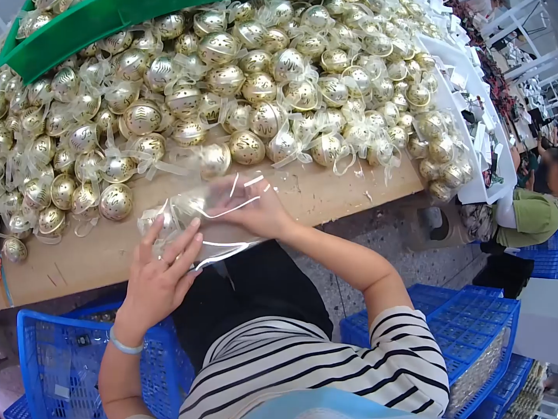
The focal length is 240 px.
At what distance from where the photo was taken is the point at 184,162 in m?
0.354

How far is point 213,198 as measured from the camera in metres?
0.355

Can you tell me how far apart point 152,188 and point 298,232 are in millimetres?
245

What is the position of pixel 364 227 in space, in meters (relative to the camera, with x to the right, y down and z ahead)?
(0.487, 0.099, 1.291)

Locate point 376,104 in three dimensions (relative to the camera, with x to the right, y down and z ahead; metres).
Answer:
(0.203, -0.218, 0.431)

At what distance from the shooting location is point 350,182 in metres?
0.436

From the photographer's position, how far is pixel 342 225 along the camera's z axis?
128.8 centimetres

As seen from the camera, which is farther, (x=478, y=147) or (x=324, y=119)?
(x=478, y=147)

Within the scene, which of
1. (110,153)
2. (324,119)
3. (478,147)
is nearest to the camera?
(110,153)

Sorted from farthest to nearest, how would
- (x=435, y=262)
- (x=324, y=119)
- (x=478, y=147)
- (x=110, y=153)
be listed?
(x=435, y=262)
(x=478, y=147)
(x=324, y=119)
(x=110, y=153)

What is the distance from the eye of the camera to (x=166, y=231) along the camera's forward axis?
0.305m

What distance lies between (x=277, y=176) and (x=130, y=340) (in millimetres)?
353

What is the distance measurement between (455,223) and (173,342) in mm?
1265

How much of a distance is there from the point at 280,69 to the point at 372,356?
396 millimetres

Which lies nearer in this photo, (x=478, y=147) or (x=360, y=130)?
(x=360, y=130)

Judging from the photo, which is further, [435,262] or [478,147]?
[435,262]

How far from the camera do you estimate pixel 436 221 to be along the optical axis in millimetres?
1445

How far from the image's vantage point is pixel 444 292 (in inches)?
42.39

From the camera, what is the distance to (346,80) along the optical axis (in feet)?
1.160

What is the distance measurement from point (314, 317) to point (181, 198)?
422mm

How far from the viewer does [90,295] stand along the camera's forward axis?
0.883m

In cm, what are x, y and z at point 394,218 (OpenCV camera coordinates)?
(70.3, 5.0, 132.7)

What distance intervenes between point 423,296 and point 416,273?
0.681 feet
